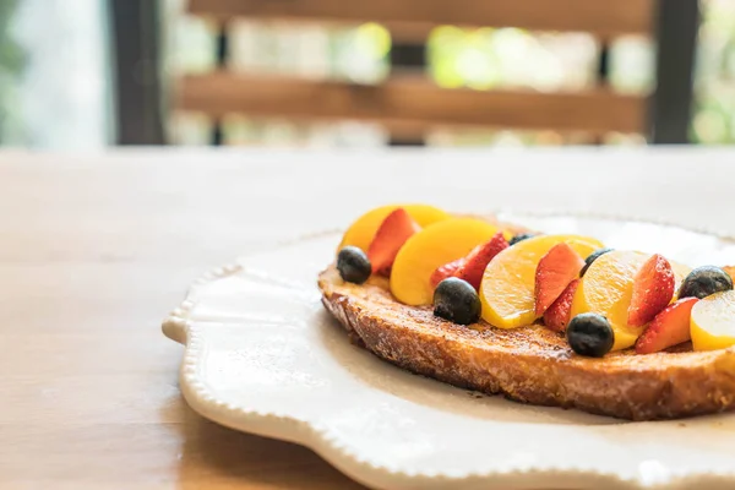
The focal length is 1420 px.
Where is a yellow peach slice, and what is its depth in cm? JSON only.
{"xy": [521, 278], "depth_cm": 49.0}
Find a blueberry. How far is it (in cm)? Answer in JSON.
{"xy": [457, 301], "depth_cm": 48.2}
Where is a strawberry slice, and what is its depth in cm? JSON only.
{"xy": [651, 290], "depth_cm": 46.2}
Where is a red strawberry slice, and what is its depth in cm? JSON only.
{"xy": [555, 275], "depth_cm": 48.3}
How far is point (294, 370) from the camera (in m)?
0.456
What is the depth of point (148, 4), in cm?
125.4
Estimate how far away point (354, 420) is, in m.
0.419
